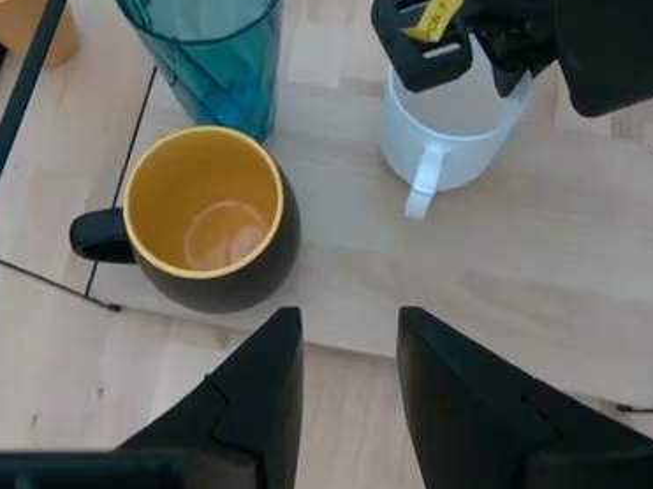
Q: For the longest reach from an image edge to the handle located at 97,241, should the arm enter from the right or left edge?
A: right
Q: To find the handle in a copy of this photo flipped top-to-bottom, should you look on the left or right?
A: left
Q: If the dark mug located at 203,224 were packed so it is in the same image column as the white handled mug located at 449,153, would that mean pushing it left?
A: no
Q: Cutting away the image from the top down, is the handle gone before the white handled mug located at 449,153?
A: no
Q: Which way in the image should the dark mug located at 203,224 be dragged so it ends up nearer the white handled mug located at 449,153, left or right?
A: right
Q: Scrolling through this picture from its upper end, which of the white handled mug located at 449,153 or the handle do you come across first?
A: the white handled mug
